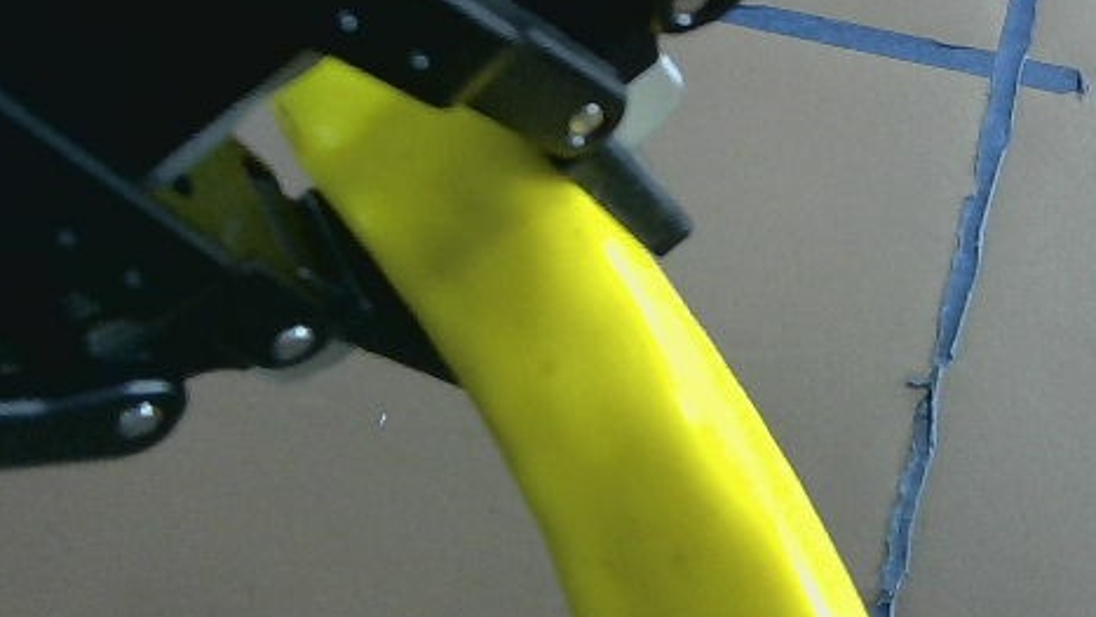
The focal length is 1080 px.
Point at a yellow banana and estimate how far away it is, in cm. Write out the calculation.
Location: (709, 592)
Opposite edges: (511, 465), (718, 354)
Size in the image = √((718 − 511)² + (465 − 354)²) = 235 px
True size ≈ 3.0 cm
Depth = focal length × true size / size in the image = 1080 × 3.0 / 235 = 13.8 cm
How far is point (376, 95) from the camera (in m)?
0.149
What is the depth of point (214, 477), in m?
0.336
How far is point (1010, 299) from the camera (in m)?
0.329
